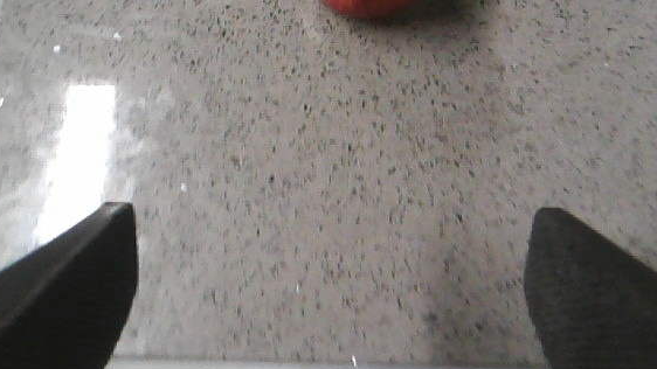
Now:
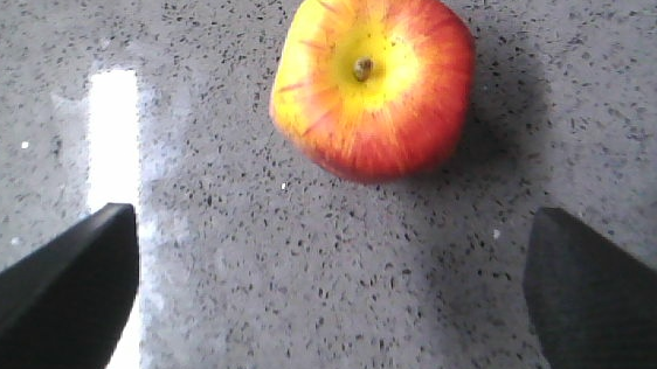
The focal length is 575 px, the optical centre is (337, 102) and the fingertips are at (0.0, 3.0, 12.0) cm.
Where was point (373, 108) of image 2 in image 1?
out of view
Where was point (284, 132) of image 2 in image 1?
out of view
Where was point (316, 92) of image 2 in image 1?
out of view
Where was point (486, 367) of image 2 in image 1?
[430, 170]
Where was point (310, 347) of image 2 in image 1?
[293, 147]
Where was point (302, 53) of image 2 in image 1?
out of view
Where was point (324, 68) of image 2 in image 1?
out of view
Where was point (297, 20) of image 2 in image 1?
out of view
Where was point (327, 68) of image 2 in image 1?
out of view
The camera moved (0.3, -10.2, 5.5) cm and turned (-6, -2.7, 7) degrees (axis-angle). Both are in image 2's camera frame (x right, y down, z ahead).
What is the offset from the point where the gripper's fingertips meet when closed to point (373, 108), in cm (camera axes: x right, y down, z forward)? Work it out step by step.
In image 1: out of view, so can't triangulate
Depth by eye ~ 17.4 cm
Right of the camera = (x - centre x) * depth / focal length = (373 - 337) * 17.4 / 575 = 1.1 cm
Down from the camera = (y - centre y) * depth / focal length = (108 - 102) * 17.4 / 575 = 0.2 cm
From the fingertips = (right, down, depth) - fingertips = (1.1, 0.2, 17.4) - (0.0, 3.0, 12.0) = (1.1, -2.8, 5.4) cm
Between the fingers? no
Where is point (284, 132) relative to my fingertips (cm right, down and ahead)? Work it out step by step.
In image 1: out of view, so can't triangulate
Depth by eye ~ 18.2 cm
Right of the camera = (x - centre x) * depth / focal length = (284 - 337) * 18.2 / 575 = -1.7 cm
Down from the camera = (y - centre y) * depth / focal length = (132 - 102) * 18.2 / 575 = 0.9 cm
From the fingertips = (right, down, depth) - fingertips = (-1.7, 0.9, 18.2) - (0.0, 3.0, 12.0) = (-1.7, -2.1, 6.2) cm
Between the fingers? no
